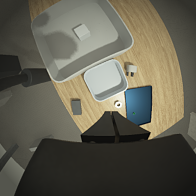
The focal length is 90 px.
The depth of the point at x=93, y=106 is 38.0 cm.
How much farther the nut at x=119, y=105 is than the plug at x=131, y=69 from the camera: 7.0 cm.
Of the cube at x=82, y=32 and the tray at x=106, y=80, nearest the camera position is the cube.
